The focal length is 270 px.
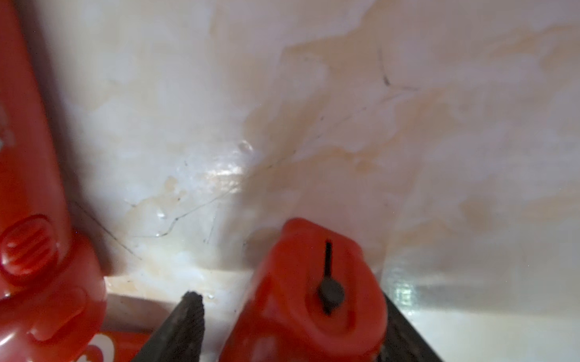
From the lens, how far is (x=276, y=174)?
82mm

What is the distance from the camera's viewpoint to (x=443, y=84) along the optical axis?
0.062m

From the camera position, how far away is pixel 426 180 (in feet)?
0.245

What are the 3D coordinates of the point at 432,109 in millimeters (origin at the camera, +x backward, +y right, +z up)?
(-65, 35, 17)

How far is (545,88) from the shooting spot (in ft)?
0.194

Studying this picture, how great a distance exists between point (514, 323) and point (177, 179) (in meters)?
0.121

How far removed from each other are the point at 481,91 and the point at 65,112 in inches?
4.75

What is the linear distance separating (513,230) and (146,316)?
151mm

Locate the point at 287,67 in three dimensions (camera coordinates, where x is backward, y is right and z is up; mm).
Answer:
(-66, -1, 27)

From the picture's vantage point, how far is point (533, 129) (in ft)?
0.210

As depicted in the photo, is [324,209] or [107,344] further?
[107,344]

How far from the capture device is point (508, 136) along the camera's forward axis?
0.216 ft

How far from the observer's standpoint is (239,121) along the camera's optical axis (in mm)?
75

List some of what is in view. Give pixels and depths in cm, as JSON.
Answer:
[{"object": "red flashlight", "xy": [316, 338], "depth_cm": 5.8}]

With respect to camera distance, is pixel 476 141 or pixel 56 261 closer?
pixel 476 141

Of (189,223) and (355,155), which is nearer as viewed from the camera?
(355,155)

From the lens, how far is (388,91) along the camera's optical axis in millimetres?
65
